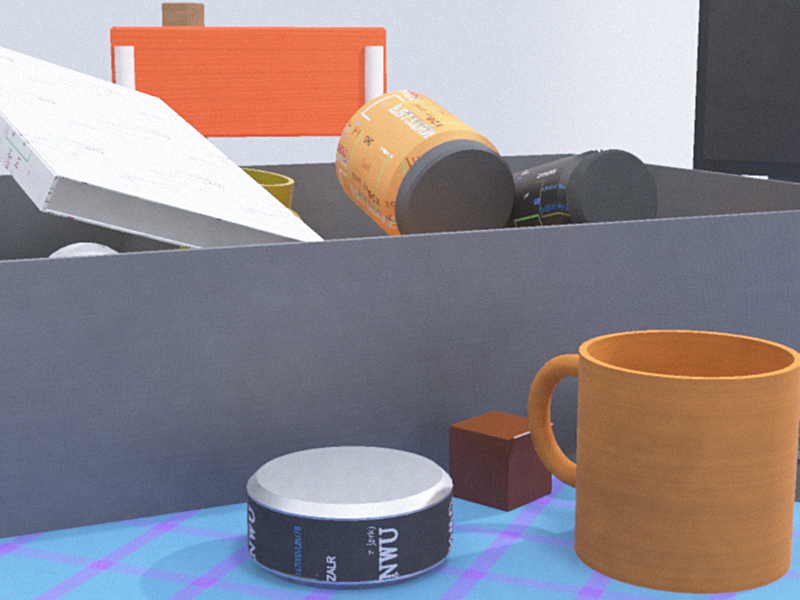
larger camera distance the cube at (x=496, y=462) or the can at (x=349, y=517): the cube
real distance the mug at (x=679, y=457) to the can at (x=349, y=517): 128 millimetres
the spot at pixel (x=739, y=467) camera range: 515 millimetres
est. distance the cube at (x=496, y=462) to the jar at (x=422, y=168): 271 millimetres
